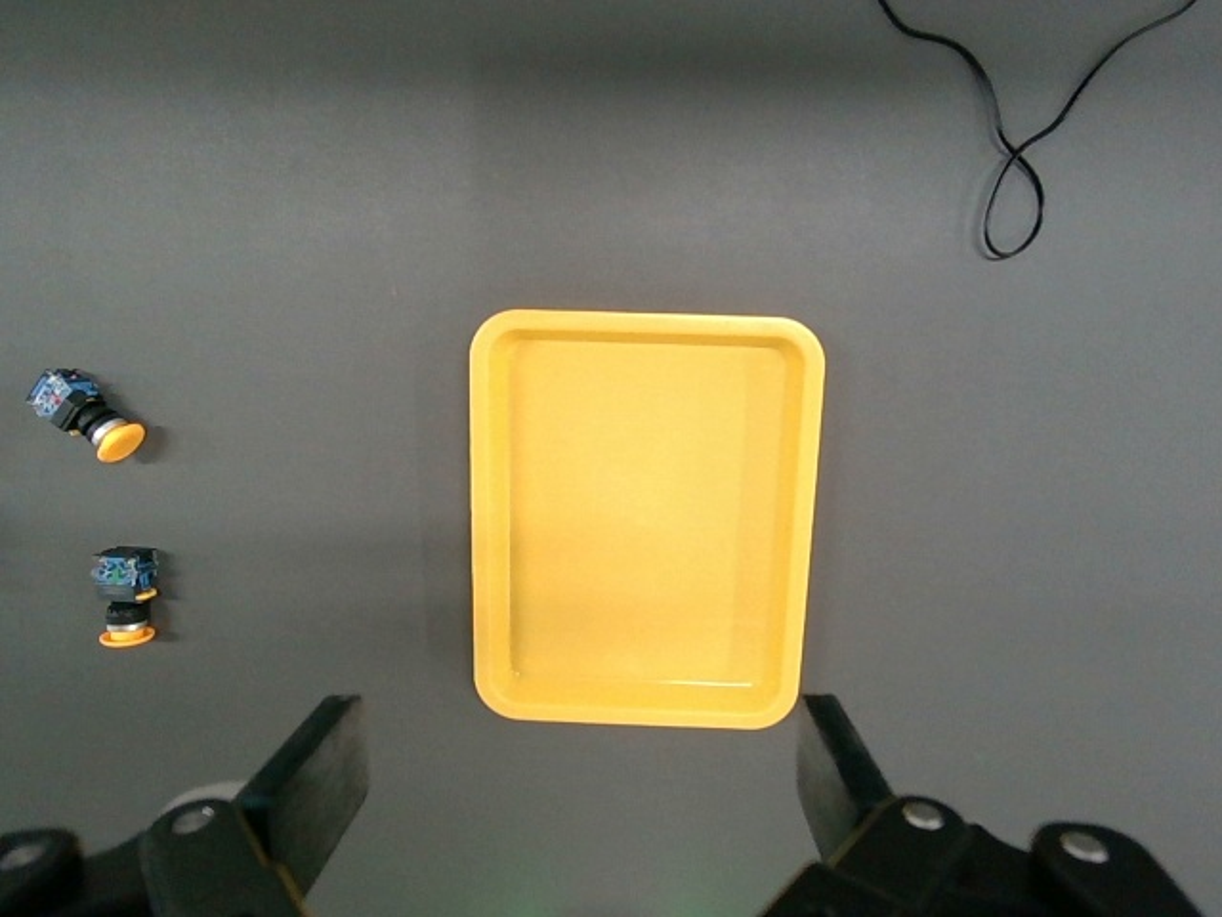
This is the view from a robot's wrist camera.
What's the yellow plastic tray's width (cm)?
26.3 centimeters

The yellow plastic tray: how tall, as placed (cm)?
3.0 centimeters

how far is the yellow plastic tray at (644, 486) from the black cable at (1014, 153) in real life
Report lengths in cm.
37.1 centimeters

